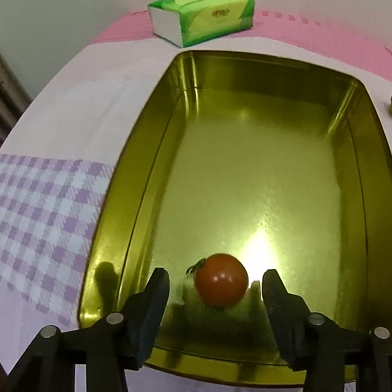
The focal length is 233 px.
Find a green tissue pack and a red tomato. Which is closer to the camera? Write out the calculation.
Green tissue pack: at (203, 13), depth ≈ 21.7 cm
Red tomato: at (220, 285), depth ≈ 12.1 cm
Comparison: 12.1 < 21.7
Closer: red tomato
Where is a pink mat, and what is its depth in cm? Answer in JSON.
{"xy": [345, 37], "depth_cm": 27.7}
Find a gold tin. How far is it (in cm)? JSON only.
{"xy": [378, 168], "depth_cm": 13.6}
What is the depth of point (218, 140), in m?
0.18
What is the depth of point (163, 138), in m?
0.18
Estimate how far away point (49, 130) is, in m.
0.21
